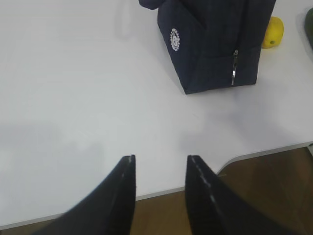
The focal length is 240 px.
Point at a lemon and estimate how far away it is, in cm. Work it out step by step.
Location: (273, 32)
Edge pixels: (270, 47), (279, 18)
Apparent size = sqrt((279 - 270)**2 + (47 - 18)**2) = 30 px
Actual size ~ 5.8 cm
Distance = focal length * actual size / apparent size = 240 * 5.8 / 30 = 46.4 cm
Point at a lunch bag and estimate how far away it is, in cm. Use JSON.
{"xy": [215, 44], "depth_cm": 32.6}
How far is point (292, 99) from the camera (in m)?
0.410
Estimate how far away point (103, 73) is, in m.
0.453
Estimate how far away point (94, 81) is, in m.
0.443
